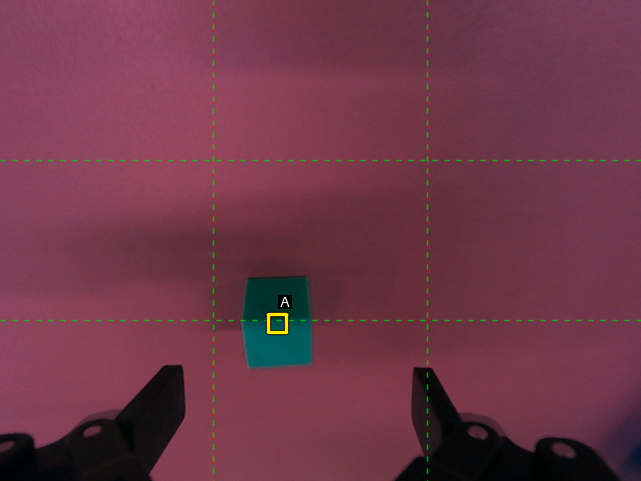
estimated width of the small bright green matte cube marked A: 3.2 cm
